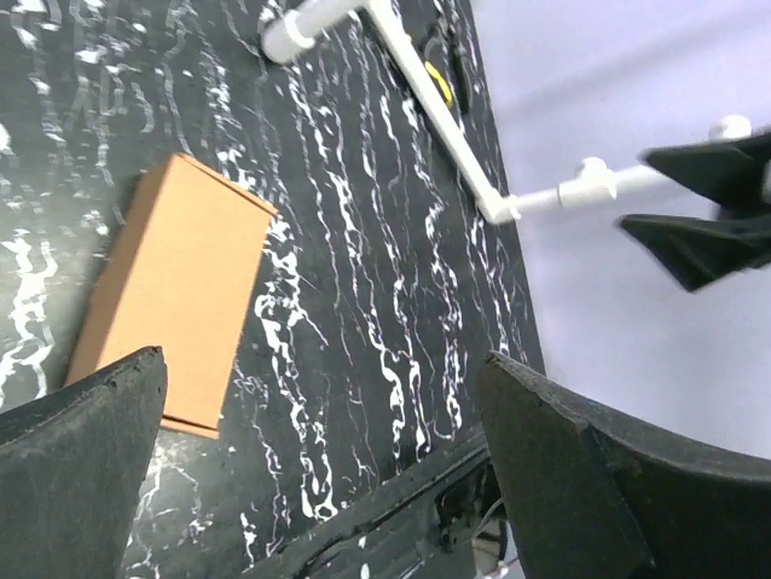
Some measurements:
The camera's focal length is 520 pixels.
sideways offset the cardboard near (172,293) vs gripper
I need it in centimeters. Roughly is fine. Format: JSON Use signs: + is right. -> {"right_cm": -10}
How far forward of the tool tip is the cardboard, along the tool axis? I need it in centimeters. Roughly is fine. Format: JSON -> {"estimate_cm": 14}
